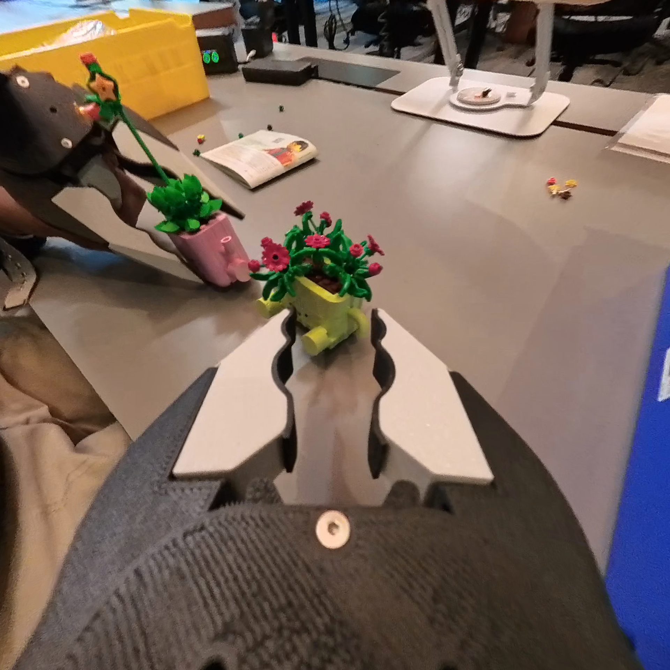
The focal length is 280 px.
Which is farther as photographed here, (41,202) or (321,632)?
(41,202)

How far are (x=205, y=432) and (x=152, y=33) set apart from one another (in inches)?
24.48

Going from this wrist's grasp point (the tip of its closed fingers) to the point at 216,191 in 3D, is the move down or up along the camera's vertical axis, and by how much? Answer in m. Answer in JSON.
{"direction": "up", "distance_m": 0.101}

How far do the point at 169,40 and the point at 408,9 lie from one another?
5.825 ft

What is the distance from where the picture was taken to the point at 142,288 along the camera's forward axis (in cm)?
24.9

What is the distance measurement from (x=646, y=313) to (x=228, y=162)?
1.421ft

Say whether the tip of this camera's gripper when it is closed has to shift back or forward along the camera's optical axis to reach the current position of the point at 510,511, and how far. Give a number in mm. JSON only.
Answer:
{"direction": "back", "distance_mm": 96}

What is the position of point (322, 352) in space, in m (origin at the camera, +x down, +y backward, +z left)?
(0.013, -0.201, 0.009)

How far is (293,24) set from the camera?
2.00 m

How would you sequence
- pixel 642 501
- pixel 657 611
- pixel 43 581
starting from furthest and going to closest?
1. pixel 43 581
2. pixel 642 501
3. pixel 657 611

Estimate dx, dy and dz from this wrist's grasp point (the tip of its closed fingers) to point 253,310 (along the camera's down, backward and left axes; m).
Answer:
(-0.005, -0.075, 0.066)

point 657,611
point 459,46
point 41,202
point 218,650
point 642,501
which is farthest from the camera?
point 459,46

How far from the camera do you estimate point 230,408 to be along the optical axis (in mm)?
78

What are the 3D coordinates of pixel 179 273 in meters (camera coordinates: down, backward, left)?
(-0.048, -0.221, 0.122)

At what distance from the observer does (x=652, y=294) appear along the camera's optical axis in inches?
8.38

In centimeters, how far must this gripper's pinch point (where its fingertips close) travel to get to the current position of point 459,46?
384.7

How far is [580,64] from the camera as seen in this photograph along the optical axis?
1.46 meters

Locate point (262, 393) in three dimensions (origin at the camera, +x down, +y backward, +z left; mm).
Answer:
(17, -83, 21)

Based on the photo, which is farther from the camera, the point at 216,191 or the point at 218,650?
the point at 216,191

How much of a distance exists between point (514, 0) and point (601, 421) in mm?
4395

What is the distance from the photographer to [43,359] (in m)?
0.28

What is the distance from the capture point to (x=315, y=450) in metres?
0.16

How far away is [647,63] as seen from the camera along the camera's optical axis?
2.37m

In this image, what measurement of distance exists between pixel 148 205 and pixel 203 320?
0.21 m

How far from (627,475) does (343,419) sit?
0.15m

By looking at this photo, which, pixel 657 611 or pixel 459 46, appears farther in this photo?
pixel 459 46

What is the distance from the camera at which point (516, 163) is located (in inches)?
13.12
